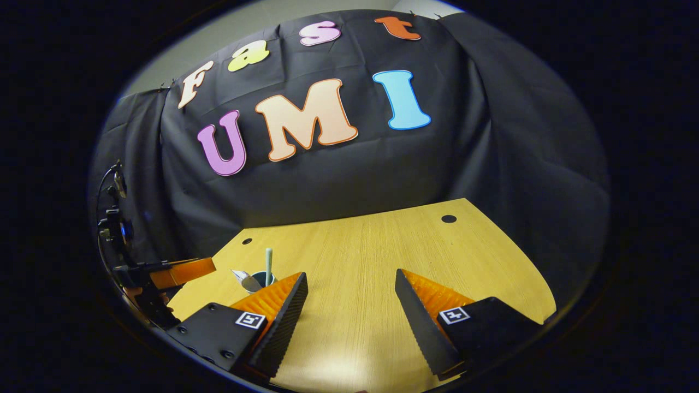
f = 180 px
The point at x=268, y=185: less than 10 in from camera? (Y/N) N
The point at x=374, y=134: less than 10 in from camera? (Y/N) N
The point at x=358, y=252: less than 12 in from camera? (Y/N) N
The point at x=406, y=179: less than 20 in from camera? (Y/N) N
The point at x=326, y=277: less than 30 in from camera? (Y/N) Y
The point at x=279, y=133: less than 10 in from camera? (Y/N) N
